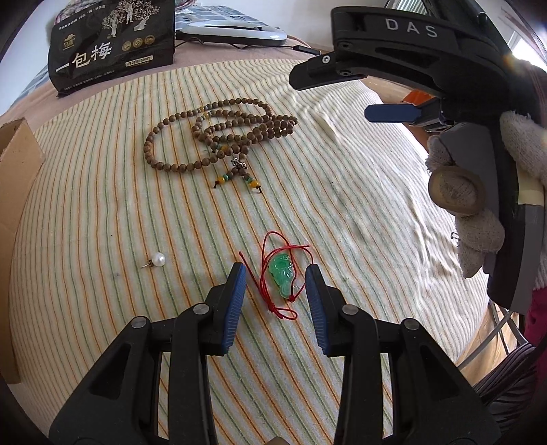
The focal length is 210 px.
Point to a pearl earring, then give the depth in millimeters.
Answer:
(158,258), 116 millimeters

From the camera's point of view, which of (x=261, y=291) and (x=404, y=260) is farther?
(x=404, y=260)

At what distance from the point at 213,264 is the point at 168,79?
0.818ft

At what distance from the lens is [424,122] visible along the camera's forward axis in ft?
0.43

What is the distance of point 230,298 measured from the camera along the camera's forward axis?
8.6 cm

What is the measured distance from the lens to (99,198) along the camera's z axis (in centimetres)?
12.3

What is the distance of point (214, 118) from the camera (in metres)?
0.19

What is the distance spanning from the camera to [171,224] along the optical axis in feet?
0.43

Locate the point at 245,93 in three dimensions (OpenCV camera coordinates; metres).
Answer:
(-0.035, -0.146, 0.220)

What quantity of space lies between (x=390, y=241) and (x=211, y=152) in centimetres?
17.7

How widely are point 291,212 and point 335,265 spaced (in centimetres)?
5.2

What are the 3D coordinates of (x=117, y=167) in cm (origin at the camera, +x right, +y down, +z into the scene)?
(-13.2, -4.1, 13.9)

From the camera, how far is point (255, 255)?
13.8 centimetres

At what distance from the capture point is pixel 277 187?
16.8 cm

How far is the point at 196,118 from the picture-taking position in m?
0.18

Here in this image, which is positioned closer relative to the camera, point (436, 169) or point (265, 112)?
point (436, 169)

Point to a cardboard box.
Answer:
(14,171)

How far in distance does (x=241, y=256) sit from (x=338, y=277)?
0.07 metres

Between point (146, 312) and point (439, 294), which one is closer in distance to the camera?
point (146, 312)

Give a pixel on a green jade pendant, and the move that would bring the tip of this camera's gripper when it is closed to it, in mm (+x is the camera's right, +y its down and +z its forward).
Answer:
(282, 279), offset (6, 7, 3)

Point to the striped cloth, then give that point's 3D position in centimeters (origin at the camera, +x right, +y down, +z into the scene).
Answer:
[342,212], at (5.7, -0.3, 17.2)
